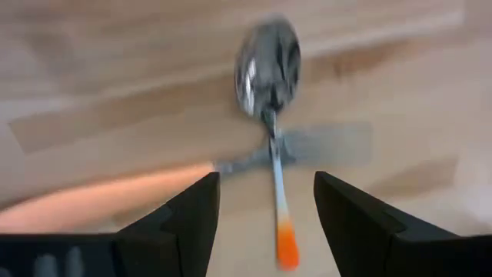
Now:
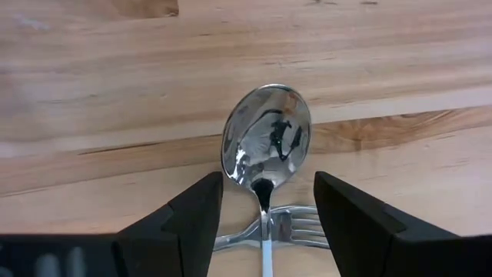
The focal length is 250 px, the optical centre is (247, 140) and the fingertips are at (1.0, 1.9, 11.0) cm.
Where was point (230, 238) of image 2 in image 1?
[244, 164]
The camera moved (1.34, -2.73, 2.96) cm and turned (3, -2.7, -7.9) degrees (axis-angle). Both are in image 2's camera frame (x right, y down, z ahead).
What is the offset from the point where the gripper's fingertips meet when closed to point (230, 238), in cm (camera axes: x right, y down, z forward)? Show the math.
Same point in image 1: (244, 164)
Lens distortion: small
With the camera's turn undone = (244, 164) rotated by (-3, 2.7, 7.9) degrees = (252, 177)
Disparity in y = 177 - 238 = -61 px
Pixels from centre = 177 - 140 = 37 px
Depth = (focal length * move down - pixels from centre * move ahead) / disparity = (250 * (-2.73) - 37 * 2.96) / (-61) = (-682.5 - 109.52) / (-61) = -792.02 / (-61) = 13.0 cm
Right of the camera = (x - centre x) * depth / focal length = (230 - 247) * 13.0 / 250 = -0.9 cm
Down from the camera = (y - centre y) * depth / focal length = (238 - 140) * 13.0 / 250 = 5.1 cm
Offset = (right, down, depth) - fingertips = (-0.9, 5.1, 13.0) - (1.0, 1.9, 11.0) = (-1.9, 3.2, 2.0) cm
Between the fingers? no
